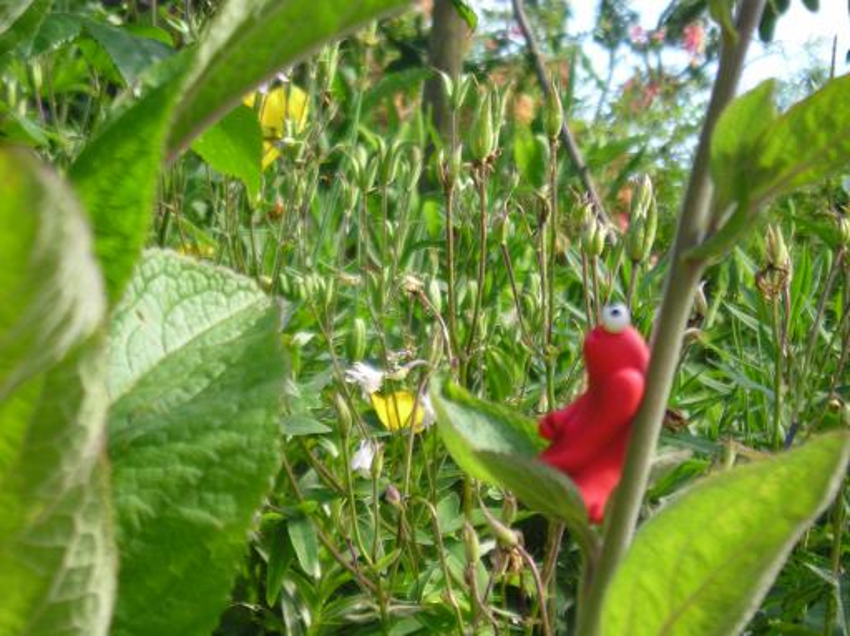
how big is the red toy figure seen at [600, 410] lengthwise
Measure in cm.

4.9cm

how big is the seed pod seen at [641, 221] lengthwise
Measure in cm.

2.9cm

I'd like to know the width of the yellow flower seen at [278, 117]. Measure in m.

0.044m

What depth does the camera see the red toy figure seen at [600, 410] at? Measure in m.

0.420m

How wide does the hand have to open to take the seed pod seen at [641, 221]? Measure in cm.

0.9cm

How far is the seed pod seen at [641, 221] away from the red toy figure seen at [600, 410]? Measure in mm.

207mm

